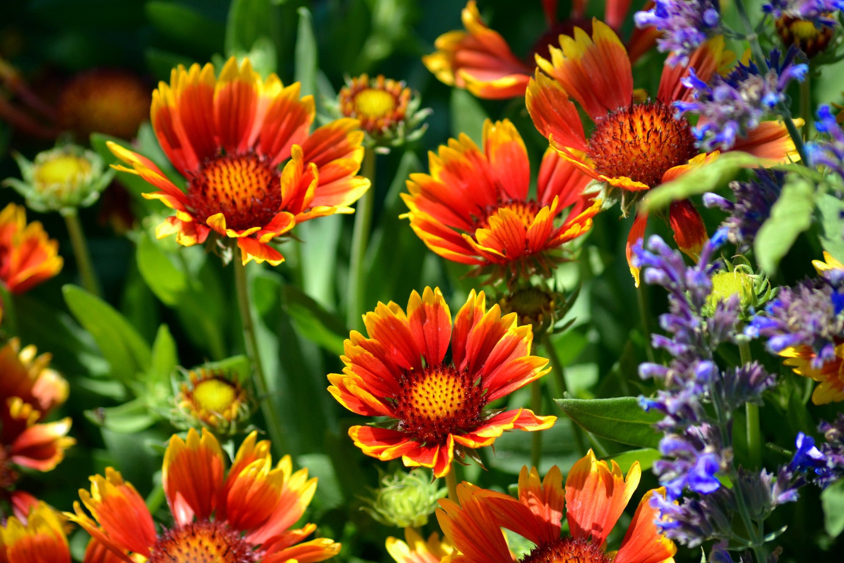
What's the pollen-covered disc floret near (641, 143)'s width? Approx. 3 cm
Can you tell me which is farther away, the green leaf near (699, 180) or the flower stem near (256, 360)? The flower stem
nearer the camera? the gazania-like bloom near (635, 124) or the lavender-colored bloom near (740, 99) The lavender-colored bloom
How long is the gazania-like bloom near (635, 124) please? Approx. 7 cm
